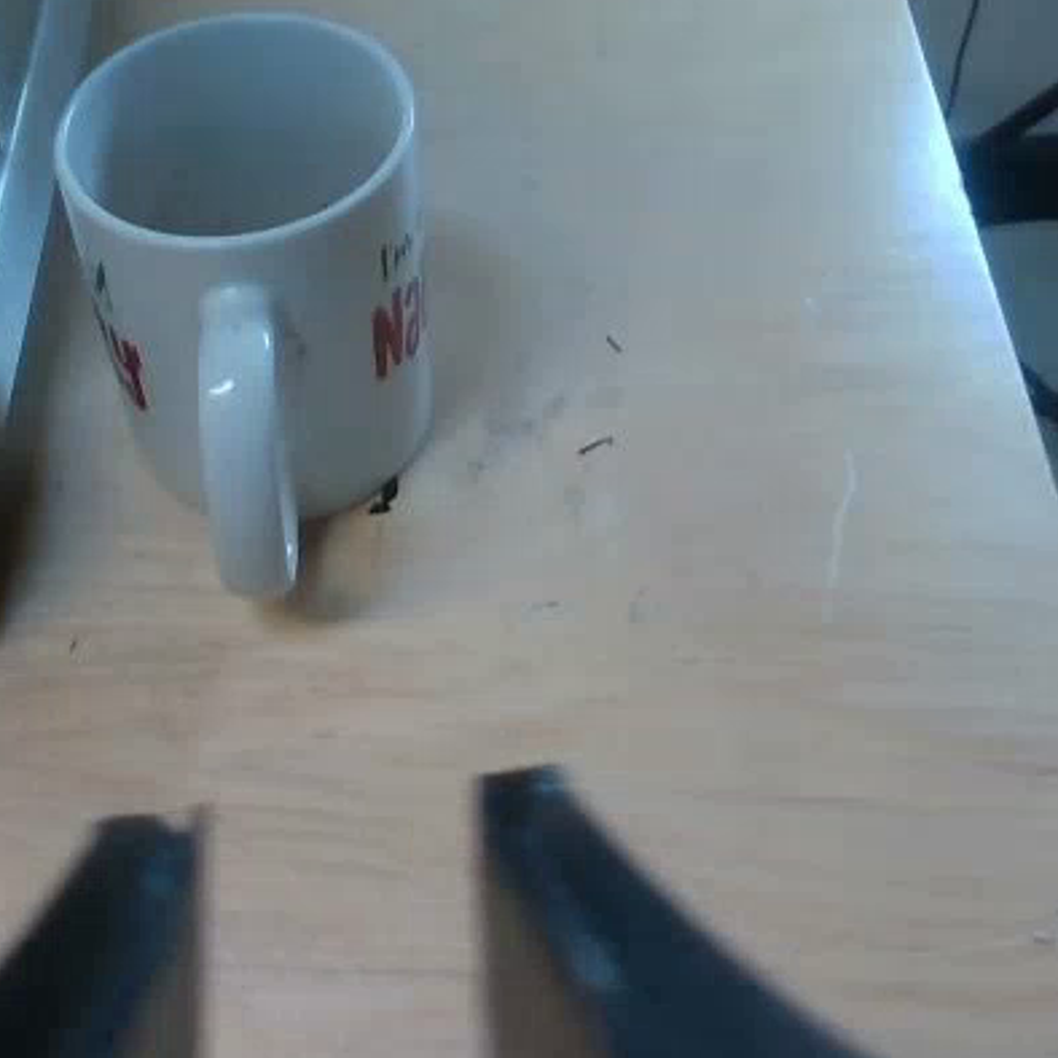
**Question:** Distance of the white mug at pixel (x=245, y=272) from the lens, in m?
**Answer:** 0.350 meters.

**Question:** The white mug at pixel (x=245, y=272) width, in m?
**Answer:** 0.077 meters.

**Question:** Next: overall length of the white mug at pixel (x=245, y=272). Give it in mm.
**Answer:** 140 millimeters.

